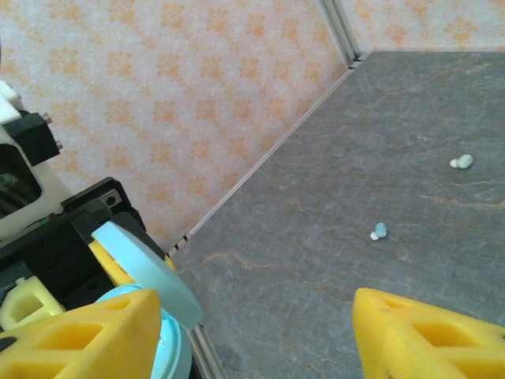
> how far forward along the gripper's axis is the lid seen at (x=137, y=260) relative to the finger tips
The lid seen at (x=137, y=260): 11 millimetres.
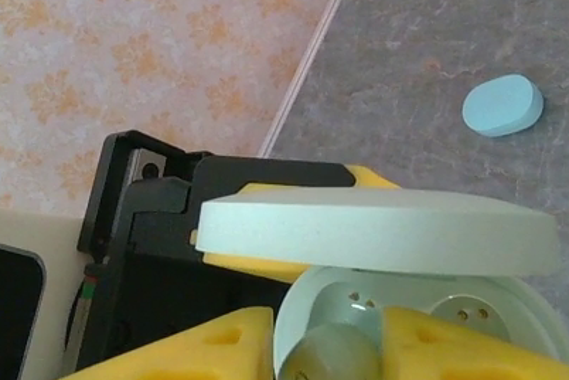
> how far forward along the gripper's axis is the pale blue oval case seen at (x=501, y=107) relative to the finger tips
The pale blue oval case seen at (x=501, y=107): 311 millimetres.
